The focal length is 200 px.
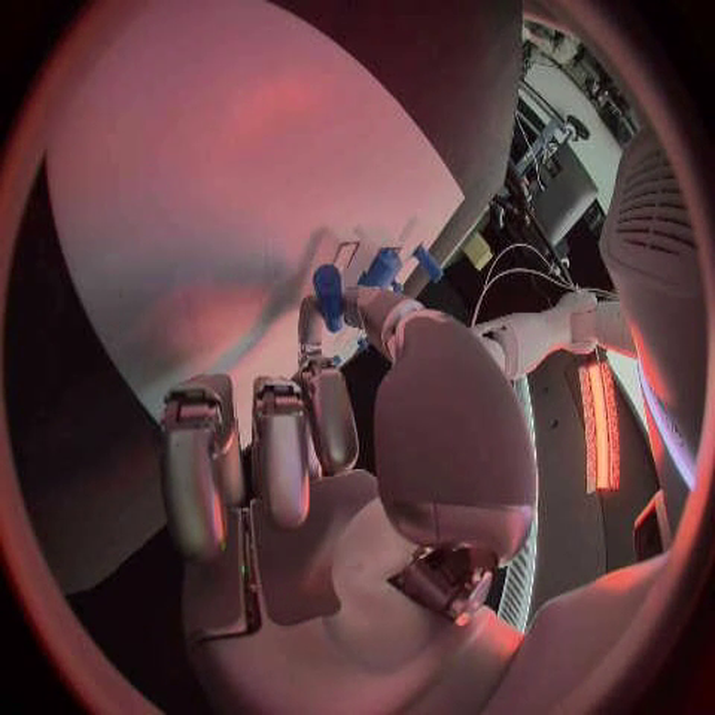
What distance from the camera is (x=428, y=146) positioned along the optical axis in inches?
4.39

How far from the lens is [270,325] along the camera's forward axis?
13.4cm

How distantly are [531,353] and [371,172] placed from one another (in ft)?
1.454

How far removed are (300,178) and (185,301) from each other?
0.064m

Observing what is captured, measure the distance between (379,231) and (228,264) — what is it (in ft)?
0.394

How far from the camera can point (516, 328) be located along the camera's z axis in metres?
0.339

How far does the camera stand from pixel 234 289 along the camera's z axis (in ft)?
0.283

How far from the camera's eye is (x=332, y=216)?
4.09 inches

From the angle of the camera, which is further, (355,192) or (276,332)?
(276,332)

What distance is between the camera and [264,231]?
0.077 meters

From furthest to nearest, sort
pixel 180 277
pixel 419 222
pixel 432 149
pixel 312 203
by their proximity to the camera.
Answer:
1. pixel 419 222
2. pixel 432 149
3. pixel 312 203
4. pixel 180 277

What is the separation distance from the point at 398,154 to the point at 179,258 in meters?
0.125

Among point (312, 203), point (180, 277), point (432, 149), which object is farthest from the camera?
point (432, 149)

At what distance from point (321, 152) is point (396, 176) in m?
0.072

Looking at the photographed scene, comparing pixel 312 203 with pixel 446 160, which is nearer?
pixel 312 203

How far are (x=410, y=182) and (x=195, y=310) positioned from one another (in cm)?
16.0

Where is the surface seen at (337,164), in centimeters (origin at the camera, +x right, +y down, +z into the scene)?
(-0.8, -7.2, 7.8)

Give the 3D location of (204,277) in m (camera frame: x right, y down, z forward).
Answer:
(-0.062, -0.026, 0.068)

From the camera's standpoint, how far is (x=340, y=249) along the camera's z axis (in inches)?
4.26

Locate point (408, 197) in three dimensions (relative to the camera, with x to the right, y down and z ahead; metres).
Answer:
(0.047, -0.108, 0.147)

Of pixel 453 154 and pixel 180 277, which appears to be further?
pixel 453 154

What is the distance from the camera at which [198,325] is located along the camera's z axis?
80 millimetres

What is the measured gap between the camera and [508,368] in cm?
34.3
